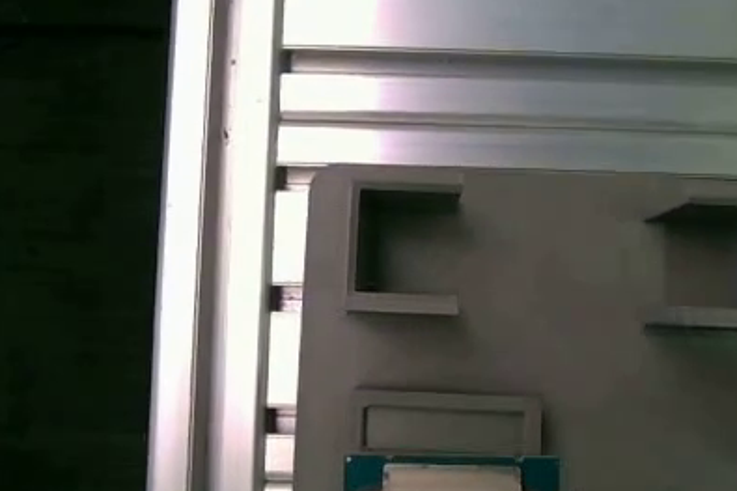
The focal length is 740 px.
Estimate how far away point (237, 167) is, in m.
0.246
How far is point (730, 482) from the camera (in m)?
0.232
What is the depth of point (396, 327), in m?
0.237
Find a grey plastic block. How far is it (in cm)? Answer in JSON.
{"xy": [392, 422], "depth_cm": 22.6}
